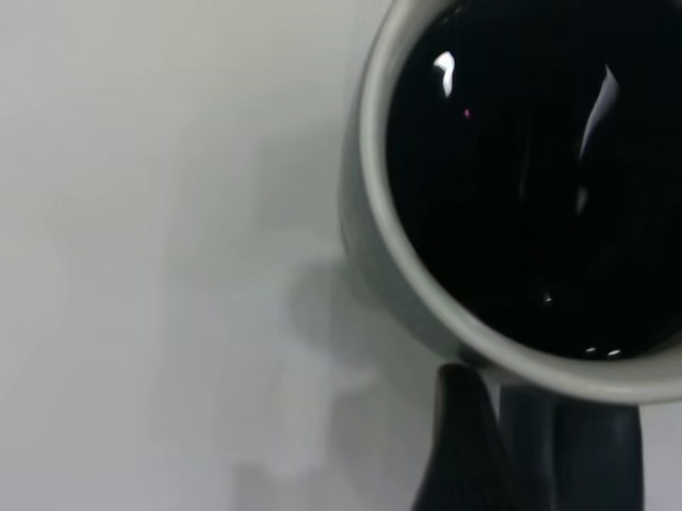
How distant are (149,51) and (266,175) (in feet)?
0.19

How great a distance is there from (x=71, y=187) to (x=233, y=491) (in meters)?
0.11

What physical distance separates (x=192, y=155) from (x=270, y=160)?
2.5 cm

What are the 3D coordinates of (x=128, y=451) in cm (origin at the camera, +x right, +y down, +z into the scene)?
(-7.0, 6.0, 21.0)

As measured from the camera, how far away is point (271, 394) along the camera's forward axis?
0.679 feet

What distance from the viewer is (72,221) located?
215 mm

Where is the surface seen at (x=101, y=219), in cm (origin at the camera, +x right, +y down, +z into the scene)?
(-8.0, -1.4, 21.4)

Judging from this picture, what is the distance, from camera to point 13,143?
218 mm

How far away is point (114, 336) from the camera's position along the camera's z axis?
0.696 ft

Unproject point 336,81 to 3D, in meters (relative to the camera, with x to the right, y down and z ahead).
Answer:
(-0.004, -0.059, 0.211)

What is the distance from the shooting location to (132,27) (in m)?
0.22

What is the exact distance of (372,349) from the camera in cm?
20.5

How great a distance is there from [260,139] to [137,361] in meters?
0.08

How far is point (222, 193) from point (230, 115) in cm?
2.6

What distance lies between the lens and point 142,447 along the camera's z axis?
0.21 meters

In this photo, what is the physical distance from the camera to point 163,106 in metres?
0.21

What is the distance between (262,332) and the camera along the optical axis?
0.21 meters
